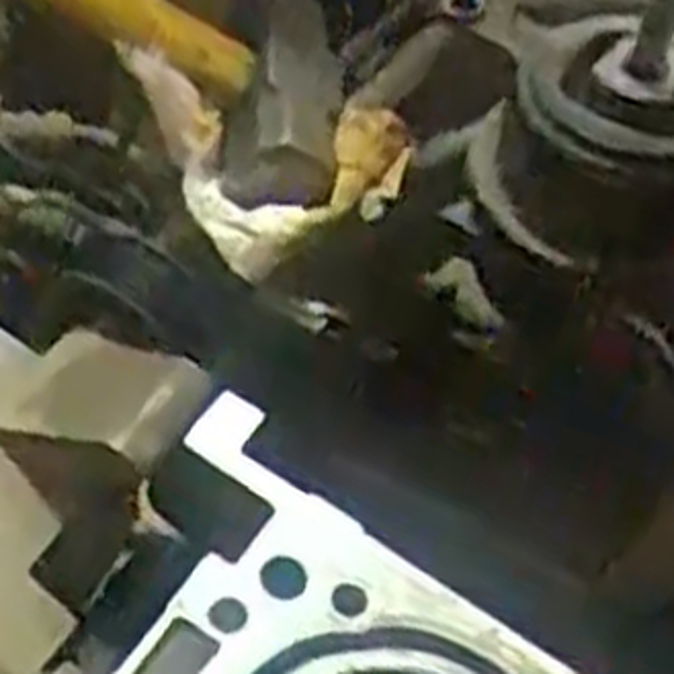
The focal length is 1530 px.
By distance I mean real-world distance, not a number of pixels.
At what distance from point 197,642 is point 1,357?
0.483 ft

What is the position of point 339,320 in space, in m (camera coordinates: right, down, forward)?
(0.001, -0.006, 0.568)

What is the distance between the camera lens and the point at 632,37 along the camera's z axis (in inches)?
20.14

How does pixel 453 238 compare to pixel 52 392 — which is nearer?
pixel 52 392

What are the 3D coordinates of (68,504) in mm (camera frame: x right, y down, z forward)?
(-85, 53, 481)

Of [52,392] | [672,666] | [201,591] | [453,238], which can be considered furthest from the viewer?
[672,666]

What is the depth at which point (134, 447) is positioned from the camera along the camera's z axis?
0.470 m

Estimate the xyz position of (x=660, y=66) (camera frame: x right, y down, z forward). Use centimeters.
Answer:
(10.3, -8.6, 50.1)

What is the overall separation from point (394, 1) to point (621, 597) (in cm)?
25.4

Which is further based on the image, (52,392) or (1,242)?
(1,242)

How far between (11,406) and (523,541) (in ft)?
0.733

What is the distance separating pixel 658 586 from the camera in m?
0.593

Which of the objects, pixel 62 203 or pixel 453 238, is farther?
pixel 62 203

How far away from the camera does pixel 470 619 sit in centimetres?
44.8

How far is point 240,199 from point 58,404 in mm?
133

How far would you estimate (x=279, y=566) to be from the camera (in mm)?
447

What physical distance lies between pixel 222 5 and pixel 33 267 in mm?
138

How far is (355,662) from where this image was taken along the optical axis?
0.435 metres

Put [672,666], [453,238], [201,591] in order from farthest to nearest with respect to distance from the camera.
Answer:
[672,666] > [453,238] > [201,591]

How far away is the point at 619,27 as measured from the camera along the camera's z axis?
521mm

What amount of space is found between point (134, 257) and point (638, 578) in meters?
0.243

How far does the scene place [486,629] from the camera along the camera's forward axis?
1.473 ft

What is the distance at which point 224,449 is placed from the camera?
1.534 ft
